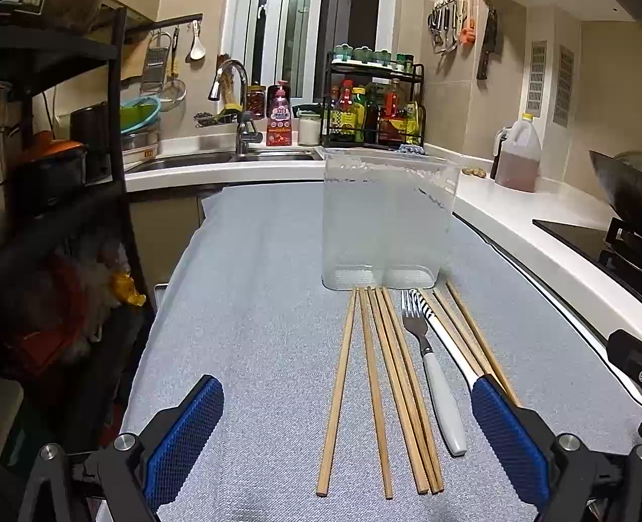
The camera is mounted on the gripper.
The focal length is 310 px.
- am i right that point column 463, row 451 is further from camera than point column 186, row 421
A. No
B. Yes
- B.
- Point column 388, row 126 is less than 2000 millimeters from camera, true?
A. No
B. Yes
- B.
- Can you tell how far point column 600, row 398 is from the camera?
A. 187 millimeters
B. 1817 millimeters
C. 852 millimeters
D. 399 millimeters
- A.
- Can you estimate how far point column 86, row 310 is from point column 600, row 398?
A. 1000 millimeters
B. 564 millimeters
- A.
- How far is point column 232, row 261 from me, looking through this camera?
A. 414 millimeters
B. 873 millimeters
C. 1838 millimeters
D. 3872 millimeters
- A.
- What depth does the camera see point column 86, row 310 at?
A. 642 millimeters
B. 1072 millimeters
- A.
